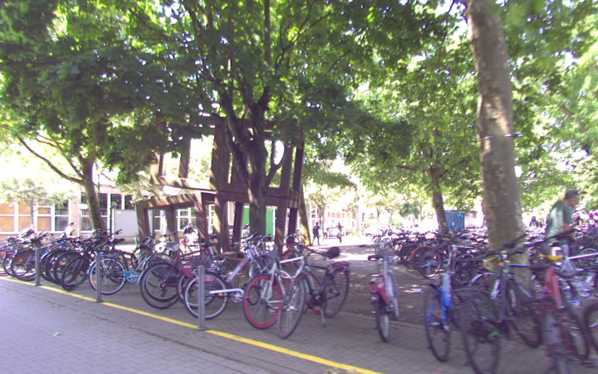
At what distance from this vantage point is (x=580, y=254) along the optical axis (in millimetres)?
6740

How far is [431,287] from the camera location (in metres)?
8.79

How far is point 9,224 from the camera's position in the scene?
30133 millimetres

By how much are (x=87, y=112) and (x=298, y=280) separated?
18.3ft

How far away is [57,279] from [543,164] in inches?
1773

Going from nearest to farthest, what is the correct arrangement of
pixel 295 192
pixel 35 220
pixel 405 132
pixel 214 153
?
pixel 405 132 → pixel 214 153 → pixel 295 192 → pixel 35 220

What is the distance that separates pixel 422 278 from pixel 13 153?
1578cm

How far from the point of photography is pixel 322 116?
7.60 meters

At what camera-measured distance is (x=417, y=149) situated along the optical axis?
1243cm

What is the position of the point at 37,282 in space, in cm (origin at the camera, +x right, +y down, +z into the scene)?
(-569, 203, 948)

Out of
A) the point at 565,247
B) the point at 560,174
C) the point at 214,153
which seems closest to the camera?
the point at 565,247

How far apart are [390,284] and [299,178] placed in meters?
6.38

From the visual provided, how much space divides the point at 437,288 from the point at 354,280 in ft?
6.07

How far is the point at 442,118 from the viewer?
1277cm

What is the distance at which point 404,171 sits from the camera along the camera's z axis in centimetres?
3574

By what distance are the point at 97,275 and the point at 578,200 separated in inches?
357

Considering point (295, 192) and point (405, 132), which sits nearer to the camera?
point (405, 132)

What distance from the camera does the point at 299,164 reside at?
15.0 meters

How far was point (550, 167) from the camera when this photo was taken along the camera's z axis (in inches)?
1774

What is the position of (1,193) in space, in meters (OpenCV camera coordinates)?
(-17.95, 0.37, 26.56)

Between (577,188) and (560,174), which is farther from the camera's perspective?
(560,174)

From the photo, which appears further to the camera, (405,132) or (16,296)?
(405,132)

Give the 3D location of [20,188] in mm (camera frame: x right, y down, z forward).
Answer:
(-17277, 120, 27314)
